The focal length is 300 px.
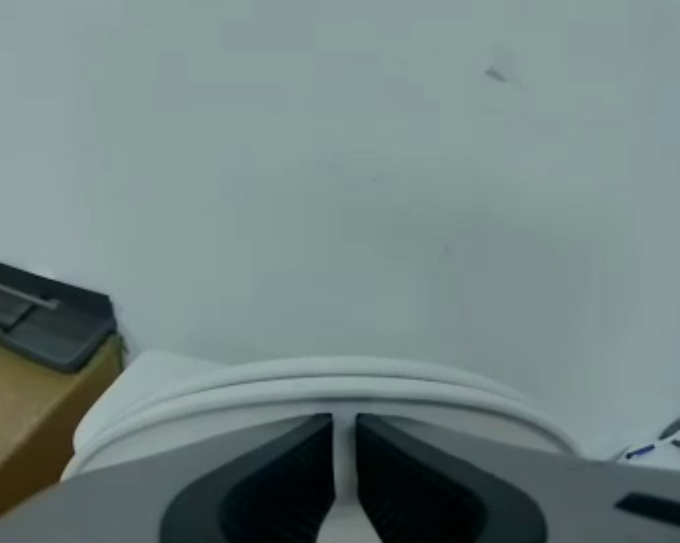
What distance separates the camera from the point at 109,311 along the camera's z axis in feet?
1.06

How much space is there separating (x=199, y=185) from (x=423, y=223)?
0.24m

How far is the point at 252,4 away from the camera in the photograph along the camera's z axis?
0.773 ft

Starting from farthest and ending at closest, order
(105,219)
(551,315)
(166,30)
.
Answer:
1. (551,315)
2. (105,219)
3. (166,30)

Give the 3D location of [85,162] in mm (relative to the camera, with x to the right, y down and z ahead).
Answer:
(-293, -125, 271)

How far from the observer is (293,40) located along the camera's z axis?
0.25 metres

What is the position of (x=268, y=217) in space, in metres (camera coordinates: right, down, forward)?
(-0.075, -0.056, 0.303)

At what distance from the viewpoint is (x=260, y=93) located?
0.27 m

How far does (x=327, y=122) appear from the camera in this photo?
0.910ft

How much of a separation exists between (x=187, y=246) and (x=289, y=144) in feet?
0.51

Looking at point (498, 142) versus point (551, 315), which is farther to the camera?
point (551, 315)

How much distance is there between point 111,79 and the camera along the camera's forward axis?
24.7 centimetres

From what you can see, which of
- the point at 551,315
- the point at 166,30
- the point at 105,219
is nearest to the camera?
the point at 166,30

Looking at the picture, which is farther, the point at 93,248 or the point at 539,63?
the point at 93,248

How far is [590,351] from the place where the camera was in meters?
0.38

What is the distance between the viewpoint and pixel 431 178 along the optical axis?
29.8cm

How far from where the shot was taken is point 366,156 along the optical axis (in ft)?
0.95

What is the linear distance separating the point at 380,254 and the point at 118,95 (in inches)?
13.38

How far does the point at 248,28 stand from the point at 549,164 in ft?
1.19

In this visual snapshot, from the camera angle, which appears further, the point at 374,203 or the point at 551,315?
the point at 551,315

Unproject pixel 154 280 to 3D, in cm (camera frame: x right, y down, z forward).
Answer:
(-21.7, 1.0, 31.7)

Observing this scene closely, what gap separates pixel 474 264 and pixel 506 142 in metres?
0.14

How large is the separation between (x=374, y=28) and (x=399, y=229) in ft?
0.69
